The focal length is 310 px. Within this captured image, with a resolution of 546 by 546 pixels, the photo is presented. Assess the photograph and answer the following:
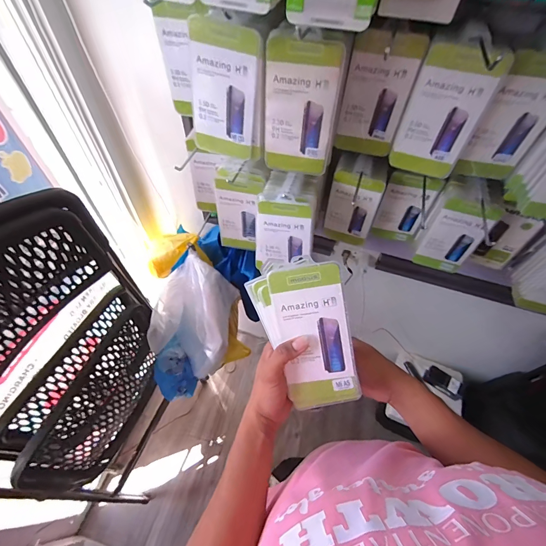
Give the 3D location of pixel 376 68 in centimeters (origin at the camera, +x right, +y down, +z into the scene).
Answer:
(13.6, -26.8, 40.8)

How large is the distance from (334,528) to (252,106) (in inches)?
17.91

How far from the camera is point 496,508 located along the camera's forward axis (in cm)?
21.5

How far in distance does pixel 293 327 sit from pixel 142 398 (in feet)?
2.79

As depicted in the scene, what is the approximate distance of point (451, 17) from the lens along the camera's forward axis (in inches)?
13.10

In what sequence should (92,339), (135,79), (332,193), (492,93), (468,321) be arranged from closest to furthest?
(492,93) → (332,193) → (135,79) → (92,339) → (468,321)

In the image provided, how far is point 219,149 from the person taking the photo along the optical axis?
0.48 meters

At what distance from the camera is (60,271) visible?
2.178 ft

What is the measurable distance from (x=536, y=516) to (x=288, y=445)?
126.8 centimetres

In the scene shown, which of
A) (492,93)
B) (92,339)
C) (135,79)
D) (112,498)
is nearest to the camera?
(492,93)

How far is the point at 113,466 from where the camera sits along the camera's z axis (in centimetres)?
118.4

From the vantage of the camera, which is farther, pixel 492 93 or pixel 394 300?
pixel 394 300

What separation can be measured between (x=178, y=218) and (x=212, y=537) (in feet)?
2.60

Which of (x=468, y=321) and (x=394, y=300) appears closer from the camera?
(x=468, y=321)

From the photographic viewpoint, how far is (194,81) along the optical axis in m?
0.41

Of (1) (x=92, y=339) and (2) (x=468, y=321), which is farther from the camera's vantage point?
(2) (x=468, y=321)

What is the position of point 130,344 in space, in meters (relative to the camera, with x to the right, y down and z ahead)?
(-0.401, 0.200, 0.877)

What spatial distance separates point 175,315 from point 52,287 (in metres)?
0.26

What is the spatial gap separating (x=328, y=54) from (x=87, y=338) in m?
0.81

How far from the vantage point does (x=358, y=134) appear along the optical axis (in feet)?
1.58

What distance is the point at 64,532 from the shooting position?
42.14 inches

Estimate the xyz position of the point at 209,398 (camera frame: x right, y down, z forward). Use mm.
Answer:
(-288, 567, 1408)

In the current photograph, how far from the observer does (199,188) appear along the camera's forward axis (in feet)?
2.19
